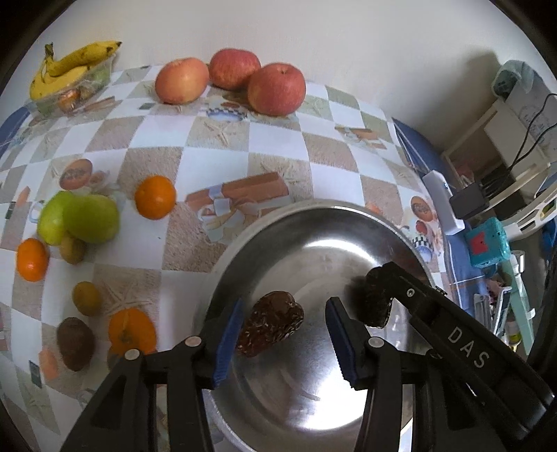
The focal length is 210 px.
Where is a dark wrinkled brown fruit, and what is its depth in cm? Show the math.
Position in the image: (272, 323)
Endpoints: (253, 305), (278, 342)
Apparent size = √((278 − 253)² + (342 − 305)²) = 45 px
True size ≈ 3.0 cm
Depth = focal length × true size / apparent size = 210 × 3.0 / 45 = 14.0 cm
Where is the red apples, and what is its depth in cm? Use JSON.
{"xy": [277, 89], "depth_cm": 20.5}
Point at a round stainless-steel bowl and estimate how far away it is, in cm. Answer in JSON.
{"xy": [348, 223], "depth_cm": 18.8}
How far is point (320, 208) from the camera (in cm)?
17.2
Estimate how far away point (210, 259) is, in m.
0.162
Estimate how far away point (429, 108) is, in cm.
35.4
